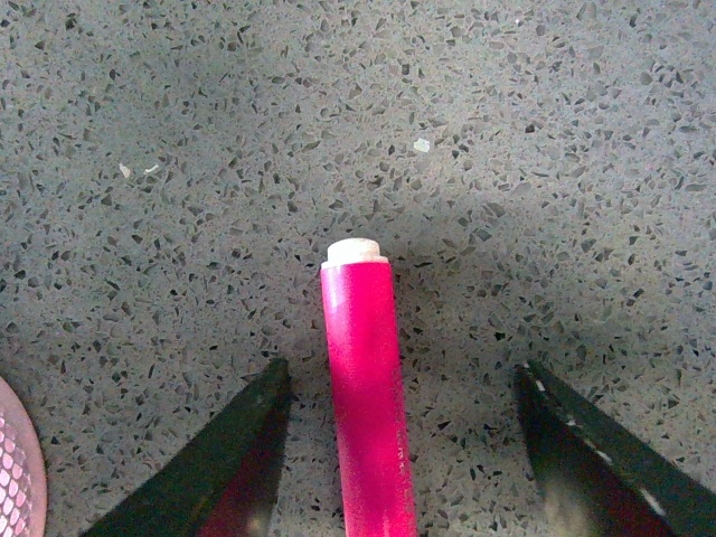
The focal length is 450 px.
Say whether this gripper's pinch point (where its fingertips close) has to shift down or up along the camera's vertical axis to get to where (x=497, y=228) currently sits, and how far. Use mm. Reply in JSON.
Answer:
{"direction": "up", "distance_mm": 33}

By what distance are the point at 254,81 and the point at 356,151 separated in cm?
3.2

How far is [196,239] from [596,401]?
10.1 centimetres

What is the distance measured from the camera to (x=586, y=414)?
0.256 feet

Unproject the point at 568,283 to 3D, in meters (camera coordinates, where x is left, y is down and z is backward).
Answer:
(-0.049, 0.002, -0.104)

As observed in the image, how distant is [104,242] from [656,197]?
0.133m

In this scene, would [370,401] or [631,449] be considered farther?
[370,401]

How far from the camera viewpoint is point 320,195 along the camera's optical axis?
0.352 ft

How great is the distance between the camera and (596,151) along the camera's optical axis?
10.7cm

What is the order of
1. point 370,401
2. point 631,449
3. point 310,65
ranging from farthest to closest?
point 310,65 > point 370,401 > point 631,449

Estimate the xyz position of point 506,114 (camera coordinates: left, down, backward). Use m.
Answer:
(-0.036, -0.039, -0.108)

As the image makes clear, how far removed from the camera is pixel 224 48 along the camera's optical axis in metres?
0.112

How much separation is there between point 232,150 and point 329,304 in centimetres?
4.7

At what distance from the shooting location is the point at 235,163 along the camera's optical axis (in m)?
0.109

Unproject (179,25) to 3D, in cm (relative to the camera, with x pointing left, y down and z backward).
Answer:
(4.6, -6.4, -11.3)

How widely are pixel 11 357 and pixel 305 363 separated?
0.071 meters

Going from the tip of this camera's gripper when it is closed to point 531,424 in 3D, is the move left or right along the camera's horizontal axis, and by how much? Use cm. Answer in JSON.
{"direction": "right", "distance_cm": 2.7}

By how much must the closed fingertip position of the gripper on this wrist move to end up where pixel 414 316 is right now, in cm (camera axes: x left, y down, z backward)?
(-0.5, -1.3, -0.4)

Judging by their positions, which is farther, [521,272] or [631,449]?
[521,272]

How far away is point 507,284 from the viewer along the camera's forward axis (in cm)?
10.4

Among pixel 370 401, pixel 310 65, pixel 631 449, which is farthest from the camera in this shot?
pixel 310 65

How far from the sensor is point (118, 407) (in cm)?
10.5

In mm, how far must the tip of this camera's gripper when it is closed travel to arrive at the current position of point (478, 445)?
26

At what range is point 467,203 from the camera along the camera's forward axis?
106 millimetres

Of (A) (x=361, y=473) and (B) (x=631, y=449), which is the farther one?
(A) (x=361, y=473)

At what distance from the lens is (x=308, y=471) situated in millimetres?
102

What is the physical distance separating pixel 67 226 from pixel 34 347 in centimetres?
3.0
